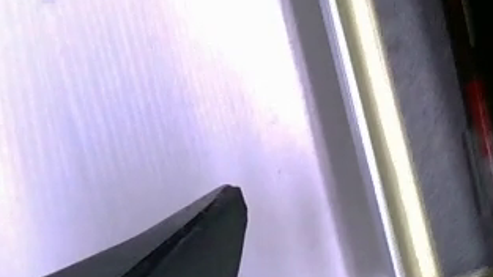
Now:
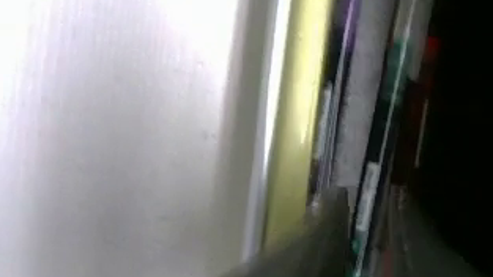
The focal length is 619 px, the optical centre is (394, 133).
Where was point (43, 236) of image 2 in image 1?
hidden
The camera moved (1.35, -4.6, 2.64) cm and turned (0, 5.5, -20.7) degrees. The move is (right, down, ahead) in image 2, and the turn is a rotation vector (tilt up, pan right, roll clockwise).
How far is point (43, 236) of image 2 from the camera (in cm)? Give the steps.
In image 1: hidden, so can't triangulate
Depth ≈ 26.6 cm
